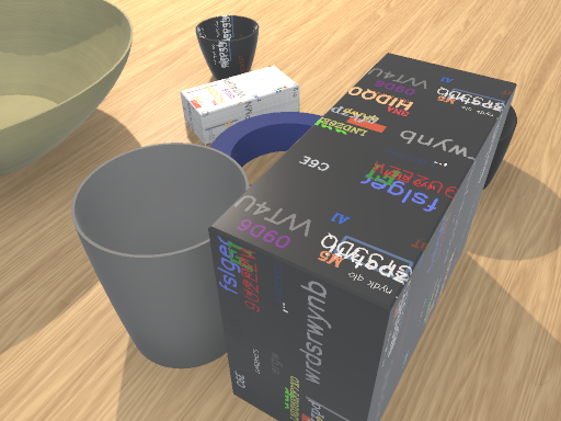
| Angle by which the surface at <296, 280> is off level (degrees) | 90 |
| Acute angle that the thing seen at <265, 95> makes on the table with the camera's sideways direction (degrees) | 30 |
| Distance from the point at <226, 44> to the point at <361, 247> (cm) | 31.2 |
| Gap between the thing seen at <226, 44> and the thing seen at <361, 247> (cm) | 18.7 |
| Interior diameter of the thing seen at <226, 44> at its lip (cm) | 5.1 |
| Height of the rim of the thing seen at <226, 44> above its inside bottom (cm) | 3.9 |
